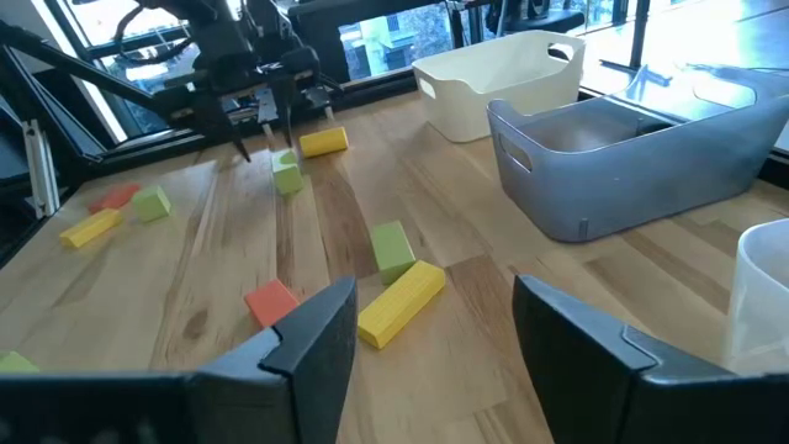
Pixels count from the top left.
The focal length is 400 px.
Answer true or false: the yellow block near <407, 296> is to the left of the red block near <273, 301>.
false

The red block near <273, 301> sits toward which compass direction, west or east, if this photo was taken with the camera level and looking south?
east

